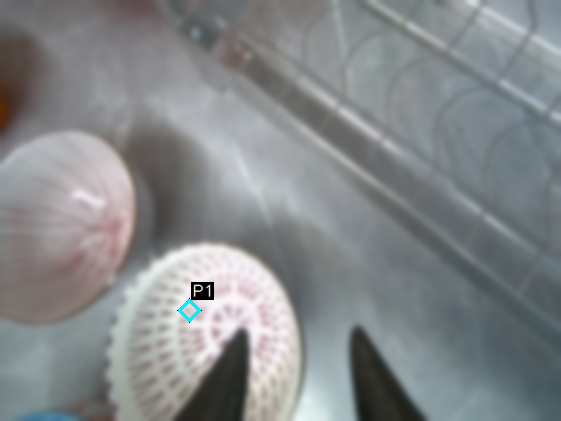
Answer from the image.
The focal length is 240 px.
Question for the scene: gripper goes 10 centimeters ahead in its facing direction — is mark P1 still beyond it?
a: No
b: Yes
a
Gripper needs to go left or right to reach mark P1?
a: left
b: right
a
